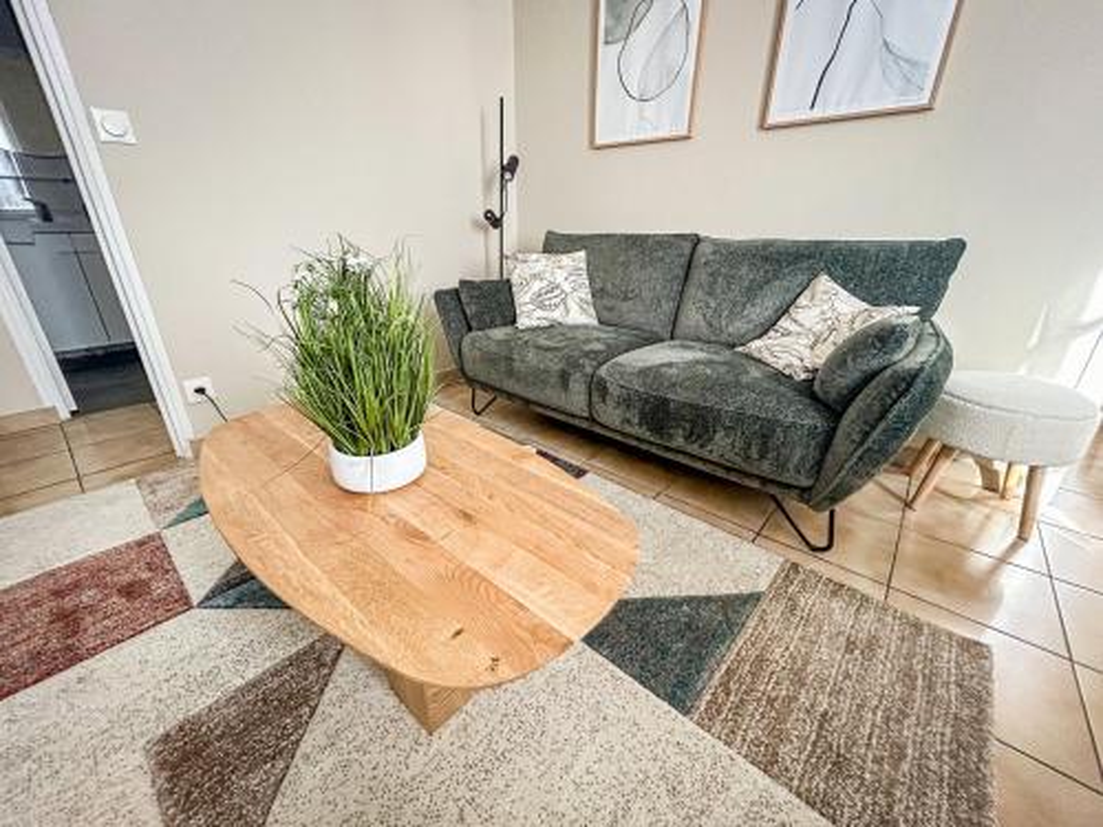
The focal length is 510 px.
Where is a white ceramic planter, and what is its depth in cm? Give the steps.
Pixel: (378, 468)
Edges: (334, 475), (424, 462)
Apparent size = sqrt((424 - 334)**2 + (475 - 462)**2) = 91 px
True size ~ 16.9 cm
Depth = focal length * true size / apparent size = 510 * 16.9 / 91 = 94.7 cm
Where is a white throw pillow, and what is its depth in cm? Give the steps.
Pixel: (817, 327)
Edges: (755, 358), (916, 307)
Apparent size = sqrt((916 - 755)**2 + (358 - 307)**2) = 169 px
True size ~ 47.7 cm
Depth = focal length * true size / apparent size = 510 * 47.7 / 169 = 143.9 cm
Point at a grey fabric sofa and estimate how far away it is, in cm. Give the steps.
Pixel: (700, 364)
Edges: (448, 338), (947, 369)
Apparent size = sqrt((947 - 448)**2 + (369 - 338)**2) = 500 px
True size ~ 145.4 cm
Depth = focal length * true size / apparent size = 510 * 145.4 / 500 = 148.3 cm
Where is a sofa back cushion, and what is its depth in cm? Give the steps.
Pixel: (793, 265)
Edges: (682, 296), (960, 256)
Apparent size = sqrt((960 - 682)**2 + (296 - 256)**2) = 281 px
True size ~ 88.2 cm
Depth = focal length * true size / apparent size = 510 * 88.2 / 281 = 160.1 cm
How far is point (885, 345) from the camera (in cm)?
111.0
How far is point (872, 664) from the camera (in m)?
1.01
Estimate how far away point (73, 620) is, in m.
1.09
